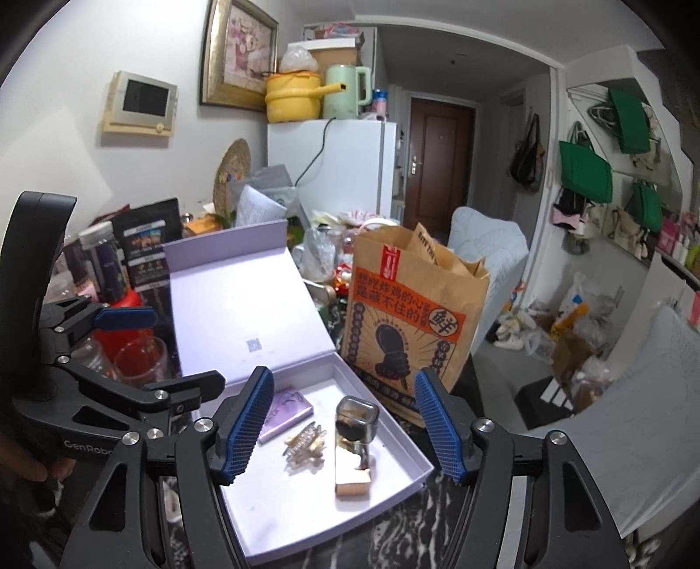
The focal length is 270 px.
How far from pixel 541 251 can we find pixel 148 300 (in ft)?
6.839

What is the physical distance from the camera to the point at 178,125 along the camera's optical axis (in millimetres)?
538

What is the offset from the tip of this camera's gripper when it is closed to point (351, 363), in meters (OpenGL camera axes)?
(0.008, -0.057, -0.251)

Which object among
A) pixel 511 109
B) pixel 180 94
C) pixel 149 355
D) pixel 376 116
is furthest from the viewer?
pixel 511 109

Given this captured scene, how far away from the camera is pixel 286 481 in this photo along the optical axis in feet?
0.867

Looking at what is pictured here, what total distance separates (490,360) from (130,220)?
179.2cm

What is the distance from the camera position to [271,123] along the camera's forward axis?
0.883 metres

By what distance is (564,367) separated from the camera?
1210mm

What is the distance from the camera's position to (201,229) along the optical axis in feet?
1.973

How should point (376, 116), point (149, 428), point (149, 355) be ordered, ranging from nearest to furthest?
point (149, 428), point (149, 355), point (376, 116)

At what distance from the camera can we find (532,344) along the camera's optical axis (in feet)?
4.978

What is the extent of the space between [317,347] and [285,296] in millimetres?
101

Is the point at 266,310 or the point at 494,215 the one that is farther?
the point at 494,215

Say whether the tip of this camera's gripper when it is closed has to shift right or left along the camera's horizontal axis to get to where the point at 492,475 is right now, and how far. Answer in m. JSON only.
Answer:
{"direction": "right", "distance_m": 0.040}

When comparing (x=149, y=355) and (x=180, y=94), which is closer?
(x=149, y=355)

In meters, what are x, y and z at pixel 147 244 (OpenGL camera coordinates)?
(-0.342, 0.094, -0.370)

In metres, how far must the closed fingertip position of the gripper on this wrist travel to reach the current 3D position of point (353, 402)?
0.161

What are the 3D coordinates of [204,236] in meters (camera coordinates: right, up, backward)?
(-0.230, 0.103, -0.393)

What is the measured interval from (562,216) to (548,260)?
377mm

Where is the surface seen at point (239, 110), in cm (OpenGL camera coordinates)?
(-40.3, 72.5, -79.5)

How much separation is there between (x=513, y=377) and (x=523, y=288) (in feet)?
2.307

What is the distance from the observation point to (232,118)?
2.534 ft

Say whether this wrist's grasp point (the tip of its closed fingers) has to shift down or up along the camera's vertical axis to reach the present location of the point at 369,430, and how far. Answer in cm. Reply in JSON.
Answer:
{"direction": "down", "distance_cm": 10.1}

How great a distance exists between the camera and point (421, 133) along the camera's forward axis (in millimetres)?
3102

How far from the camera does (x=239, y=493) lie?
24.1cm

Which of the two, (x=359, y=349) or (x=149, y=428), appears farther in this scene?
(x=359, y=349)

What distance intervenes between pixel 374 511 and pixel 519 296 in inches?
78.07
